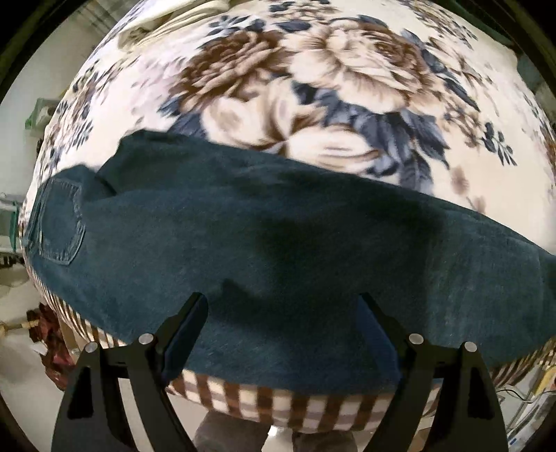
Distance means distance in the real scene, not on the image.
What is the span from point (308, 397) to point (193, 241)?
0.509 feet

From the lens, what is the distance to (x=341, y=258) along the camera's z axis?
0.422 ft

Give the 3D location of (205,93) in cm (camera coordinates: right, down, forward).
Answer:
(-7.9, -14.9, 17.5)

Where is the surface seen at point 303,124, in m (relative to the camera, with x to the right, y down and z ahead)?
(0.020, -0.091, 0.158)

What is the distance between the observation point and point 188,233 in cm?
13.9

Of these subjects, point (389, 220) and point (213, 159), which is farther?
point (213, 159)

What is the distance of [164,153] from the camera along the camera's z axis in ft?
0.509

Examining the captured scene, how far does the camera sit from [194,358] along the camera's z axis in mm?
134

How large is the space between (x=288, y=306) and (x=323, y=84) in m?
0.193

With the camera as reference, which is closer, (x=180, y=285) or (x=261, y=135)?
(x=180, y=285)

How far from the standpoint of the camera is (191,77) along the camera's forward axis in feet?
0.594

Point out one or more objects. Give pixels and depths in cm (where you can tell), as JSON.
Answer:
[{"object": "stitched patch pocket", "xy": [60, 223]}, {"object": "pants", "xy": [263, 243], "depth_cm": 13.3}, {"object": "blanket", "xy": [348, 90], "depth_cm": 15.5}]

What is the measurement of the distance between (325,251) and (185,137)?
0.159 m

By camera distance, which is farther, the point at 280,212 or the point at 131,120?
the point at 131,120

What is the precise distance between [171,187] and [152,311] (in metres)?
0.100

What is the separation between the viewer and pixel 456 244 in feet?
0.382

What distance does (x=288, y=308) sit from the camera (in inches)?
5.08

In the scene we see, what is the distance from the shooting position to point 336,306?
125 mm
